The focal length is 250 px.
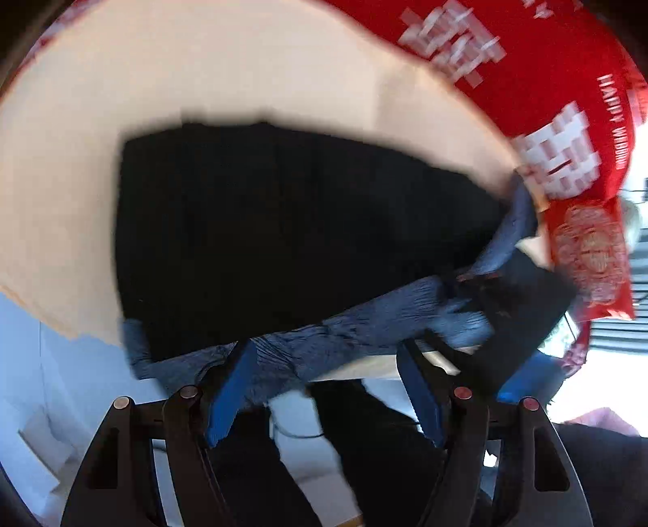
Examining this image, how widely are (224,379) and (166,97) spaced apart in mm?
242

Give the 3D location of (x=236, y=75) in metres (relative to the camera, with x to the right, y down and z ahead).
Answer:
(-0.092, -0.205, 0.183)

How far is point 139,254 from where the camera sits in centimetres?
14.1

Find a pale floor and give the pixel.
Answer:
(48,388)

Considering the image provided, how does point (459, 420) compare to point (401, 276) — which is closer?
point (459, 420)

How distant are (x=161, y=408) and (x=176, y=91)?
252 mm

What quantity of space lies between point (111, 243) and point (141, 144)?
8.5cm

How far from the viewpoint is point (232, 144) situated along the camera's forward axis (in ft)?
0.569

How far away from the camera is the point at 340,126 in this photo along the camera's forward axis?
23.8cm

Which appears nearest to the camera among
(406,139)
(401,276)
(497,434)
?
(497,434)

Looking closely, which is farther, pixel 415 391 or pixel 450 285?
pixel 450 285

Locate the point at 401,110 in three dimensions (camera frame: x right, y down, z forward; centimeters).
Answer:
(10.8, -23.7, 29.0)

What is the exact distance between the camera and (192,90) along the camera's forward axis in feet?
0.534

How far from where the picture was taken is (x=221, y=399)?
70mm

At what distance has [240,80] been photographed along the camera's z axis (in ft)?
0.608

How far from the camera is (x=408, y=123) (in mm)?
294

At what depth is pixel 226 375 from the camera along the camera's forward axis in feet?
0.260

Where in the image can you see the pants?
(284, 234)

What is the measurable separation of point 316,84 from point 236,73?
0.093 m
